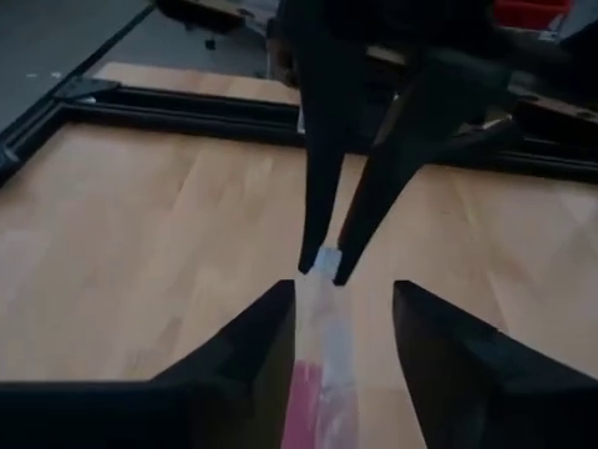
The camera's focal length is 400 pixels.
distance from the surface at column 252, row 336 to the surface at column 25, row 125 is roughly 19.3 inches
The camera is separated from the surface at column 152, row 150 by 18.2 inches.
In this photo, of the surface at column 25, row 125 and the surface at column 474, row 333, the one closer to the camera is the surface at column 474, row 333.
A straight line from the surface at column 152, row 150 to the surface at column 214, row 124 would be 3.1 inches long.
